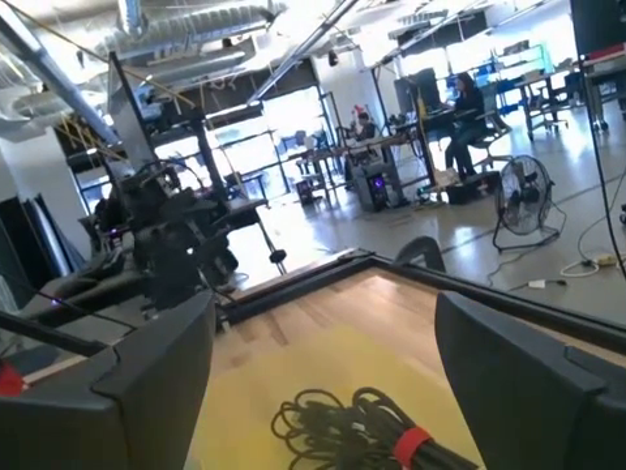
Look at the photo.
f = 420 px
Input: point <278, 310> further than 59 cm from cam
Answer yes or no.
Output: yes
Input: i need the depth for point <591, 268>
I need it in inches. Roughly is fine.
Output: Point <591, 268> sits about 95 in away.
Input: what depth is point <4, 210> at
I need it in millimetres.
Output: Maybe 4206 mm.
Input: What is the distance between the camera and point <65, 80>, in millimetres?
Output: I'd say 3909 mm.
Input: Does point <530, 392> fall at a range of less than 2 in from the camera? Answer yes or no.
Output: no
